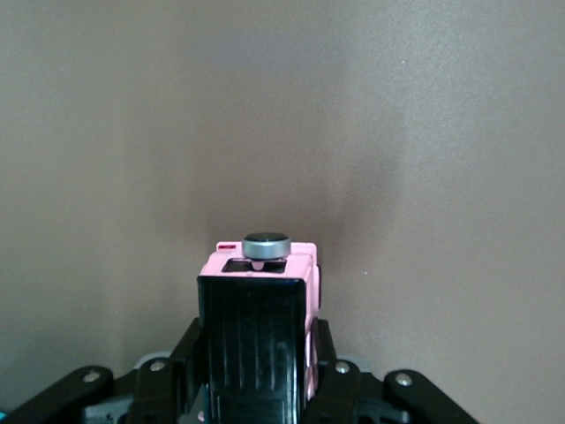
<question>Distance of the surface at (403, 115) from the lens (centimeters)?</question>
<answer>14.6 cm</answer>
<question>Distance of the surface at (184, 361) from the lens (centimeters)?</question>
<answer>12.3 cm</answer>
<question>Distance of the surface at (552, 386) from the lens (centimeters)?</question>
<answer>15.3 cm</answer>
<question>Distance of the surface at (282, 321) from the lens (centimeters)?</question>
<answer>12.7 cm</answer>
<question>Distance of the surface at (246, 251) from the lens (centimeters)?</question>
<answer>13.9 cm</answer>
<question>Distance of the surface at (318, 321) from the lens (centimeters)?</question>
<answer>14.9 cm</answer>
